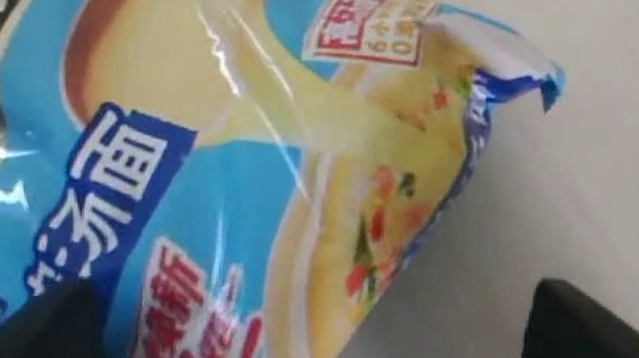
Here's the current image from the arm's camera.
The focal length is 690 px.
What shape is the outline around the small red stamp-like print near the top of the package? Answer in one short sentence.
The outline is roughly rectangular.

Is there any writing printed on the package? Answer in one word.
Yes

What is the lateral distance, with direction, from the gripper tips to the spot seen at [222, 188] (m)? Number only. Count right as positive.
-0.015

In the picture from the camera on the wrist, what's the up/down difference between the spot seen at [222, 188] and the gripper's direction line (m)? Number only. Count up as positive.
+0.026

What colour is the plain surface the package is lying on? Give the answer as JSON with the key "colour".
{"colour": "light grey"}

